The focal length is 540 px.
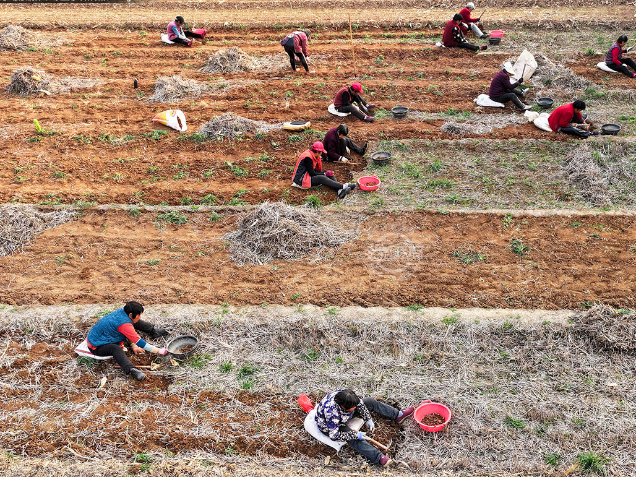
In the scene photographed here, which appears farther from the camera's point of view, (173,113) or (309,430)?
(173,113)

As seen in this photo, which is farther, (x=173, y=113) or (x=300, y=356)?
(x=173, y=113)

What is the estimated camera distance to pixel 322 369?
6622 millimetres

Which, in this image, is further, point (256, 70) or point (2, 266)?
point (256, 70)

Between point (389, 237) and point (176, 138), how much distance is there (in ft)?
17.9

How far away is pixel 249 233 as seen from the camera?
8.55 metres

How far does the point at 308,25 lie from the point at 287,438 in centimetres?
1477

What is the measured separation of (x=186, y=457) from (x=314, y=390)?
5.24 ft

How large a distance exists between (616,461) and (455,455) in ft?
5.23

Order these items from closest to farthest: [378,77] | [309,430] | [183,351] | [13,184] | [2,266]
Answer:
[309,430] < [183,351] < [2,266] < [13,184] < [378,77]

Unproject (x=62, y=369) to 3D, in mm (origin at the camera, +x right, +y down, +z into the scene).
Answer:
(-3180, 1630, 6703)

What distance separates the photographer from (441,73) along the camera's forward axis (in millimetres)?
14147

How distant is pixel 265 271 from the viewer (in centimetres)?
814

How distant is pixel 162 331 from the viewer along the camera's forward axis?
7.03 metres

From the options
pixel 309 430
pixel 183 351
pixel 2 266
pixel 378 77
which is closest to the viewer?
pixel 309 430

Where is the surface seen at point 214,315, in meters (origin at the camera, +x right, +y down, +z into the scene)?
(-1.41, 1.05, 7.39)

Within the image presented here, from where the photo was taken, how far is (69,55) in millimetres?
15999

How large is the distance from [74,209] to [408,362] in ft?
21.1

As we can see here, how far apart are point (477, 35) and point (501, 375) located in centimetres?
1240

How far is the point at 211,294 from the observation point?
25.5ft

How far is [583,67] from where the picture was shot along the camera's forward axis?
45.5ft

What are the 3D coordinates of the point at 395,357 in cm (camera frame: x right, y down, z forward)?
(96, 148, 675)

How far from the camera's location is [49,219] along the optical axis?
9.23 m
